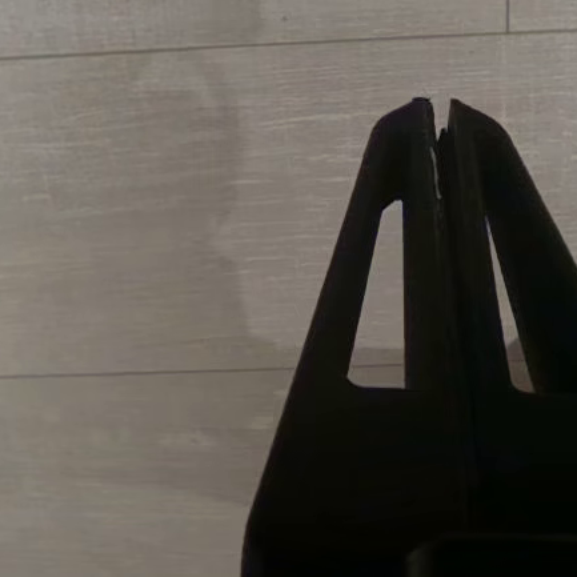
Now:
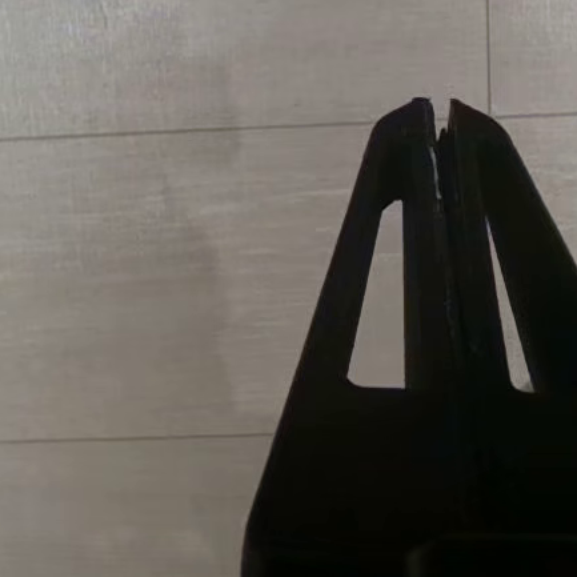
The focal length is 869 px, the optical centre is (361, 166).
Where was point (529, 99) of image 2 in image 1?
[554, 12]
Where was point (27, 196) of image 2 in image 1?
out of view
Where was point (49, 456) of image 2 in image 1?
[32, 391]
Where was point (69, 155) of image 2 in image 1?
[27, 78]
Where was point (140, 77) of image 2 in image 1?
out of view
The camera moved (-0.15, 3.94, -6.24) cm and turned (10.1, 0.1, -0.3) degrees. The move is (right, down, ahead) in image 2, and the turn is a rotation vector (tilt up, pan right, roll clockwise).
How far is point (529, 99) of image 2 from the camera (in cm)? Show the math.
Match in image 1: (554, 12)
Lens distortion: small
With the camera's turn undone = (554, 12) rotated by (-10.1, -0.1, 0.3) degrees = (550, 168)
Parallax in y = 168 − 99 = 69 px
Pixels from centre = 168 − 166 = 2 px
Depth = (focal length × move down − pixels from centre × move ahead) ÷ parallax = (869 × 3.94 − 2 × (-6.24)) ÷ 69 = (3423.86 − (-12.48)) ÷ 69 = 3436.34 ÷ 69 = 49.8 cm
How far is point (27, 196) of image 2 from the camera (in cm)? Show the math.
Match in image 1: out of view, so can't triangulate
Depth by eye ≈ 51.8 cm
